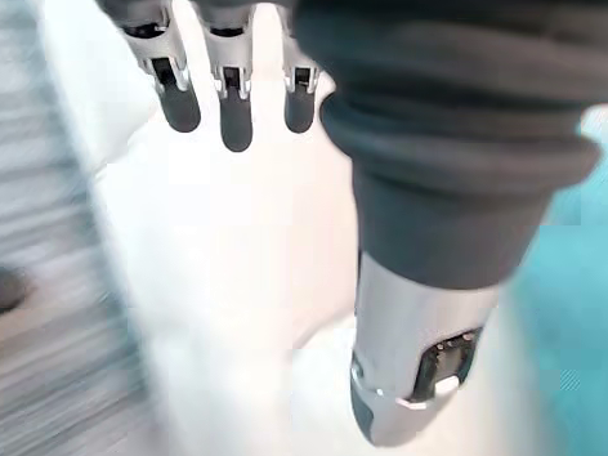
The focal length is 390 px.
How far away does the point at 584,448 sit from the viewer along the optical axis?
22.0 cm

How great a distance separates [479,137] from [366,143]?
0.049ft

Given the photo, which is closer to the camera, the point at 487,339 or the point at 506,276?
the point at 506,276

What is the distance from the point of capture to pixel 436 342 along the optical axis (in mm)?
66

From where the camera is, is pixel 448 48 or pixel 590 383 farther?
pixel 590 383

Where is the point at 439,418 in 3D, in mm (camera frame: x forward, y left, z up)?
(225, -77, -108)

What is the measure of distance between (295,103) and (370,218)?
11.4 cm

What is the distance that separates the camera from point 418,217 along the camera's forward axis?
56mm

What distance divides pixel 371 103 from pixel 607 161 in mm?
218

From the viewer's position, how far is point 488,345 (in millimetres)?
259

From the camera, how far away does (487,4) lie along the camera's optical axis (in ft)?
0.143

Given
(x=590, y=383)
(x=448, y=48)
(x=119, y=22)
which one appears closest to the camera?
(x=448, y=48)

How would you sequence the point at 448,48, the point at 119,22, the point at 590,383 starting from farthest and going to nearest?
the point at 590,383, the point at 119,22, the point at 448,48

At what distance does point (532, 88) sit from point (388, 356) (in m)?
0.049

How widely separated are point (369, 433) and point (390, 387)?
22 mm

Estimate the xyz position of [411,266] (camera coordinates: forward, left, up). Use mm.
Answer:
(60, -16, -6)

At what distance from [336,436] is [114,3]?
0.253 m

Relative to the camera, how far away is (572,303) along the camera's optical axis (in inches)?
9.10

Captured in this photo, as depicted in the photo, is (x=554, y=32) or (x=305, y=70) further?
(x=305, y=70)

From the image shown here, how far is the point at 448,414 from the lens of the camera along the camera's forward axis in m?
0.227

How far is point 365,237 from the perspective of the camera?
64mm

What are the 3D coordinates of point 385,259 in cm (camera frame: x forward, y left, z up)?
(6.2, -1.3, -0.5)

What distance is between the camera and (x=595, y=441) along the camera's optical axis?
0.217 m
